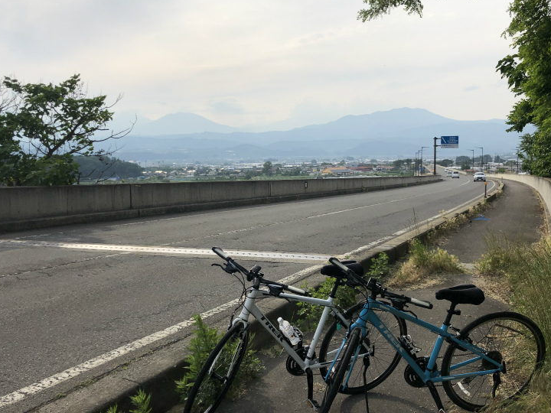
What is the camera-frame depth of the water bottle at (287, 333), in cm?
317.4
